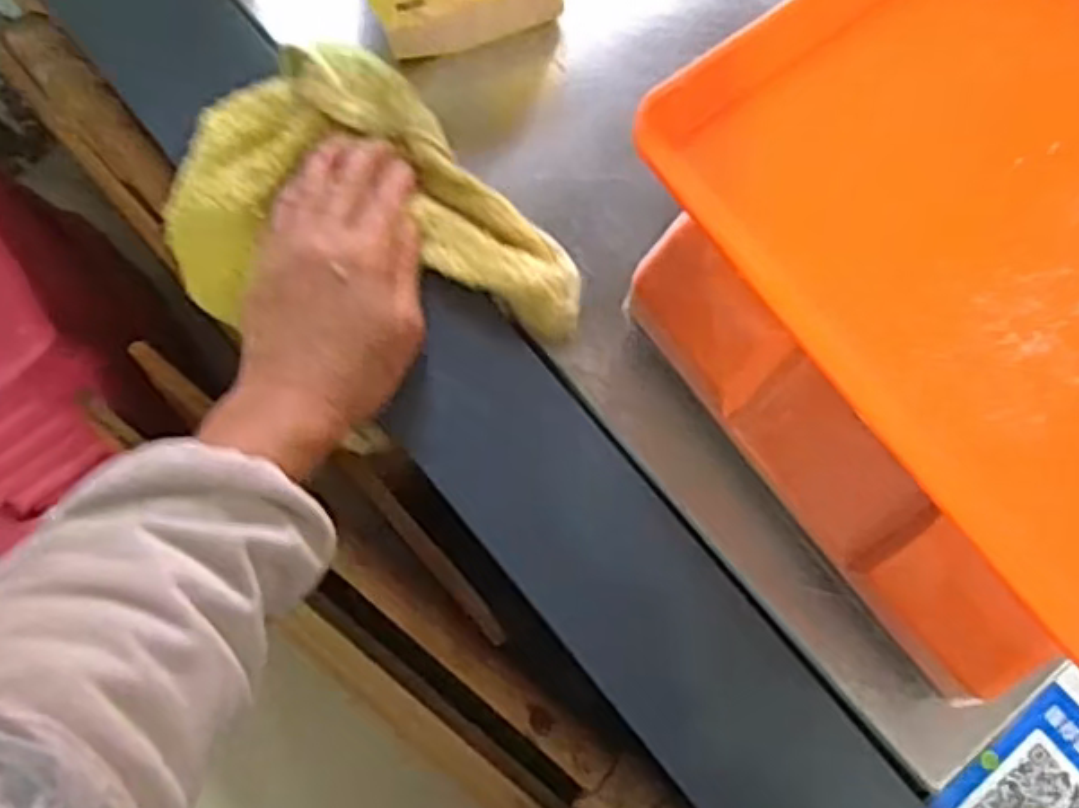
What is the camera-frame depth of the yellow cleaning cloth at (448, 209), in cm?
49.5
